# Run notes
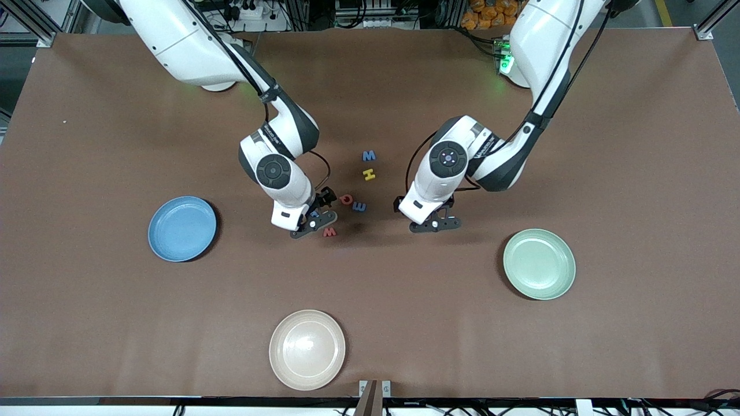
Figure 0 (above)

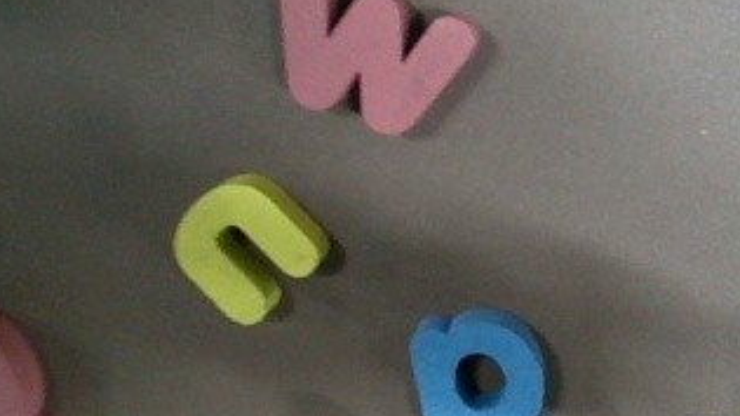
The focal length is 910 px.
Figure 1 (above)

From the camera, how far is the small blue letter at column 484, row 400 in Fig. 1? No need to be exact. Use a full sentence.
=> Measured from the camera, the small blue letter at column 484, row 400 in Fig. 1 is 7 inches away.
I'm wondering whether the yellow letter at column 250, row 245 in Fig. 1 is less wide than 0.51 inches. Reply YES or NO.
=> NO
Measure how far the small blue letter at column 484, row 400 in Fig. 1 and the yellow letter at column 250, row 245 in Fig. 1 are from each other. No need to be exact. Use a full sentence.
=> The segment joining the small blue letter at column 484, row 400 in Fig. 1 and the yellow letter at column 250, row 245 in Fig. 1 has a length of 2 inches.
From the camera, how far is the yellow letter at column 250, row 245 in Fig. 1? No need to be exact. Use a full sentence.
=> The distance from the camera to the yellow letter at column 250, row 245 in Fig. 1 is 7 inches.
